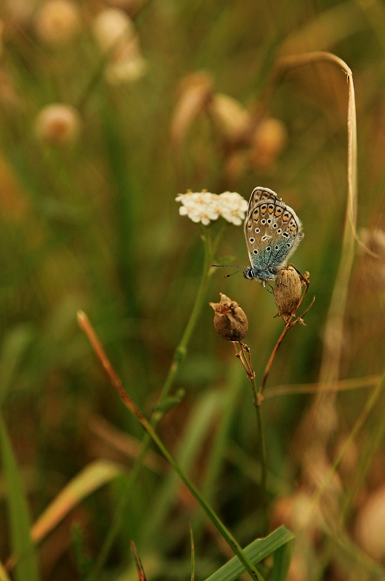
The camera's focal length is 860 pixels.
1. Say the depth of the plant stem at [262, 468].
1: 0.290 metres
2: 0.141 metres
2
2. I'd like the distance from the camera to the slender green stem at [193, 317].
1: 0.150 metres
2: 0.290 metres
1
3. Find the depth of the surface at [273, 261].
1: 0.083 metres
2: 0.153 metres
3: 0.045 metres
2
